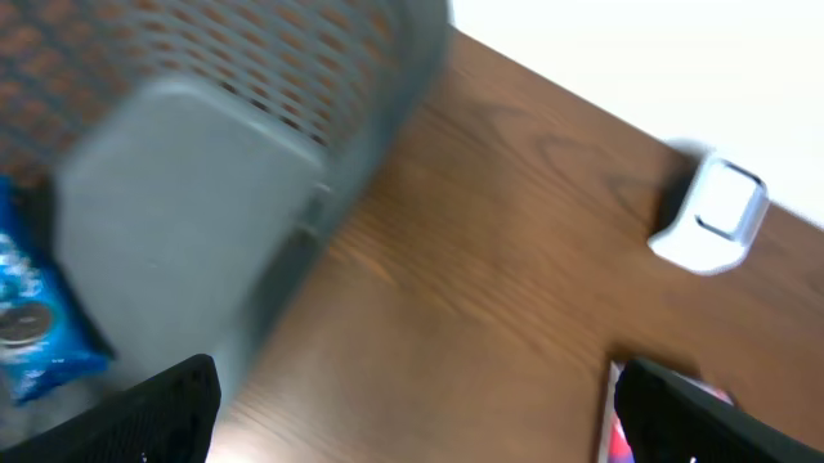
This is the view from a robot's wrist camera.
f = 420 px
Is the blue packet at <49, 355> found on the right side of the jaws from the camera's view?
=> No.
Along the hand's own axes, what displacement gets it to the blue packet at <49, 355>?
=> 28.6 cm to the left / 15.8 cm down / 17.7 cm forward.
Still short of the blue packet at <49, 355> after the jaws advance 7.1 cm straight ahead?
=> Yes.
